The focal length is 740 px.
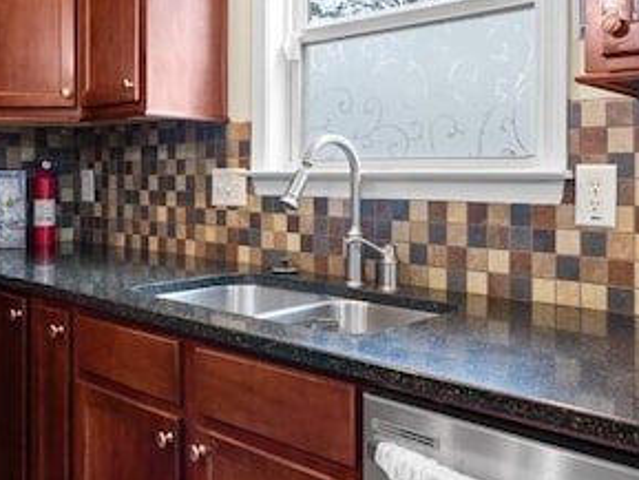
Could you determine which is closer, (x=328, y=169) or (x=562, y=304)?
(x=562, y=304)

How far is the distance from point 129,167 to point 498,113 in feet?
4.62

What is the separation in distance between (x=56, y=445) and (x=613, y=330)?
1359mm

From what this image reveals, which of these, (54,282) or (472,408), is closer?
(472,408)

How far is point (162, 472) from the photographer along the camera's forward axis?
5.12 ft

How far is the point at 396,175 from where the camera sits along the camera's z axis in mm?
1815

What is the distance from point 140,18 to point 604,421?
1.69 meters

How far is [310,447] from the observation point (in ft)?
4.10

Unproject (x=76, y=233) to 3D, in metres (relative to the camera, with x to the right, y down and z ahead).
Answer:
(-0.94, -0.03, 2.89)

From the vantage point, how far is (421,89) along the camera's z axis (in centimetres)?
192

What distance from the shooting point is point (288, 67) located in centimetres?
220

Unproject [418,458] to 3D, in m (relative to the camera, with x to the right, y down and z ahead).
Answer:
(0.14, 0.30, 1.05)

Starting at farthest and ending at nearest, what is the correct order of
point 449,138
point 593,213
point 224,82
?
1. point 224,82
2. point 449,138
3. point 593,213

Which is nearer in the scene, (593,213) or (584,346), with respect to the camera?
(584,346)

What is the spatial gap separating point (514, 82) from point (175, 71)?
969mm

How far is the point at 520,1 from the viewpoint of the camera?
5.50ft

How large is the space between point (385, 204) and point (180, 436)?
74 centimetres

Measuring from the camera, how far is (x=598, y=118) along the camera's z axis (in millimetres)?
1462

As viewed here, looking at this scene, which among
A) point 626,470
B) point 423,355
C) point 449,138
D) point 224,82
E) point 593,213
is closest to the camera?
point 626,470

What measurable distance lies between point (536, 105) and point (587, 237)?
0.35m

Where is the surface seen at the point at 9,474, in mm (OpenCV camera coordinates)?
(-851, 639, 2106)

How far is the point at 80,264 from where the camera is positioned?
2.29m

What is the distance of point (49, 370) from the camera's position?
1900 millimetres
